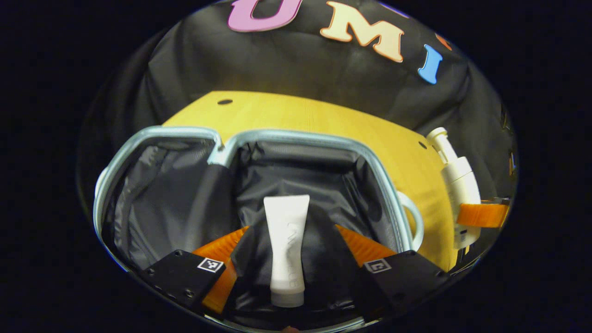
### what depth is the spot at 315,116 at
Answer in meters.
0.430

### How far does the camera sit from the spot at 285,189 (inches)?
8.5

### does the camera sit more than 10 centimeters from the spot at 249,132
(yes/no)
yes

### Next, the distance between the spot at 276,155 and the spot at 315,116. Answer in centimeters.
28.2

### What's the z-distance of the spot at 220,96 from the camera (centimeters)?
45.7

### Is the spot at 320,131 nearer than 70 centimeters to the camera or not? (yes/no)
yes

